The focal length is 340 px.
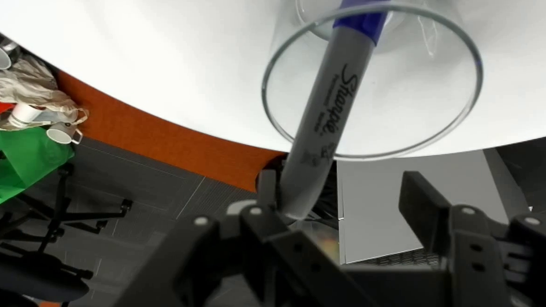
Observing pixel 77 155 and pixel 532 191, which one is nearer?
pixel 532 191

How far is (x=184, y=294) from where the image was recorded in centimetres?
9.1

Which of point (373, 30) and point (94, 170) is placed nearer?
point (373, 30)

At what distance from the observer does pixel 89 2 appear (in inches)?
8.08

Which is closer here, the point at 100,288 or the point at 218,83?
the point at 218,83

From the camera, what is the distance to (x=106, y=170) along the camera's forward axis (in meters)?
1.874

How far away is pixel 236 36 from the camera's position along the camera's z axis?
216 mm

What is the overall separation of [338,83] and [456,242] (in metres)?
0.070

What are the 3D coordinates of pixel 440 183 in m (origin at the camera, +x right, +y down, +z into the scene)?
(0.486, 0.087, 0.990)

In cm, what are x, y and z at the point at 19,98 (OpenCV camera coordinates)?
(-93.7, -20.3, 127.0)

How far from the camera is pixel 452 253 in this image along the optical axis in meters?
0.093

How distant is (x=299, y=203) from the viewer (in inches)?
5.50

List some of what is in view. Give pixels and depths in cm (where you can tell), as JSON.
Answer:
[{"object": "clear cup", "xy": [479, 71]}, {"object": "marker", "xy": [335, 99], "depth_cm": 13.6}]

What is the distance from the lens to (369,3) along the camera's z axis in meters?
0.123

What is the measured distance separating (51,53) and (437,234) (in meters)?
0.262

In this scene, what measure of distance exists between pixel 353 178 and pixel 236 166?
0.665m

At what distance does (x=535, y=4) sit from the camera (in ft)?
0.605

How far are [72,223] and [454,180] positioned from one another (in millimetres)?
2256
